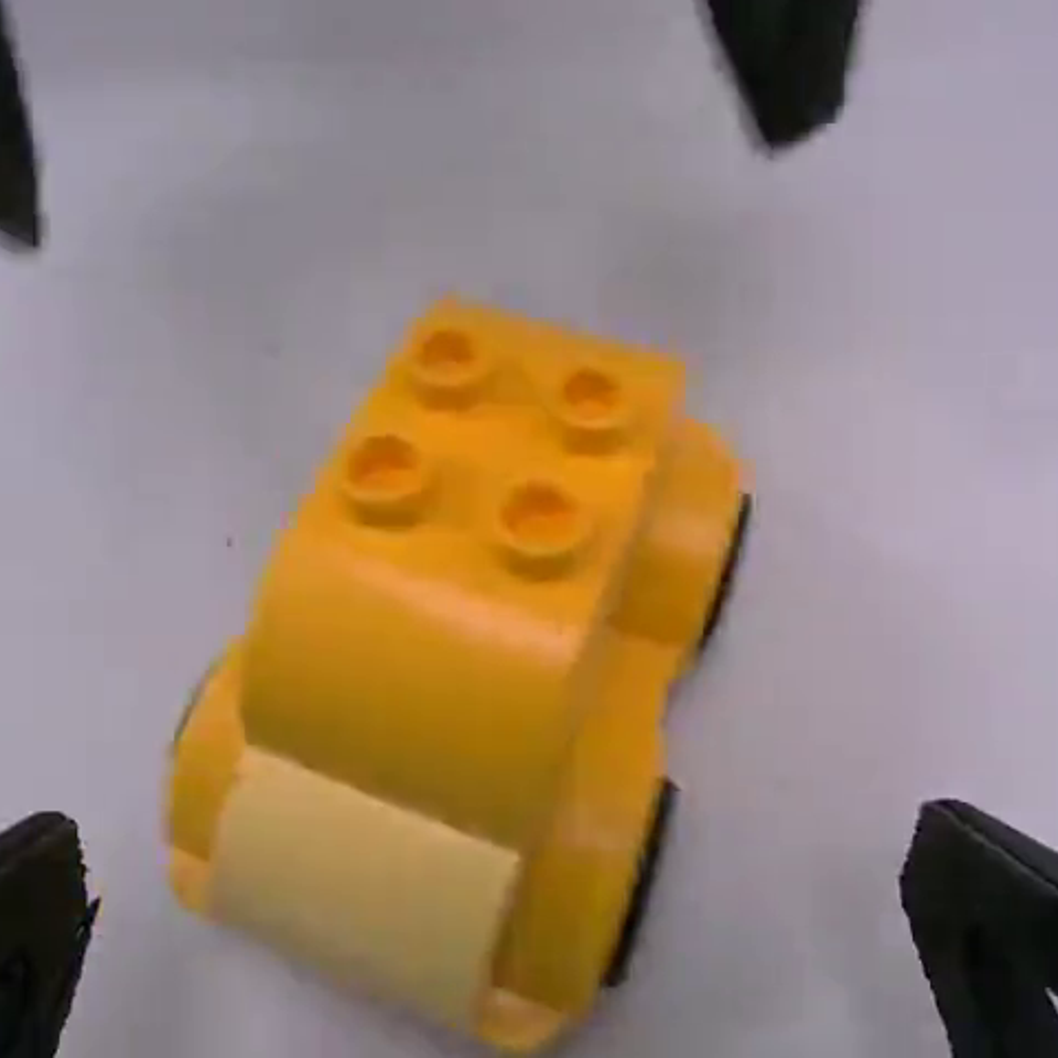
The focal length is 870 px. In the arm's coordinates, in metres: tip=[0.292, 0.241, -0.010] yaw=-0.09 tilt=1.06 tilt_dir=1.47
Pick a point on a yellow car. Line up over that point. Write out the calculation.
Yellow car: pixel (448, 662)
Going straight down, the gripper lands at: (500, 856)
Error right in the picture ≈ -0.005 m
Error up in the picture ≈ 0.013 m
Picture right, in the arm's axes = (cos(yaw), sin(yaw)) = (cos(-0.09), sin(-0.09)) = (0.996, -0.090)
Picture up, in the arm's axes = (-sin(yaw), cos(yaw)) = (0.090, 0.996)
Move = error right × picture right + error up × picture up = -0.005 × (0.996, -0.090) + 0.013 × (0.090, 0.996) = (-0.004, 0.013) m
New position = tip + move = (0.292, 0.241) + (-0.004, 0.013) = (0.288, 0.254) m
Distance to move = √((-0.004)² + 0.013²) = 0.014 m
Lined up to begin with (within 0.02 m)? 0.014 < 0.02, so yes
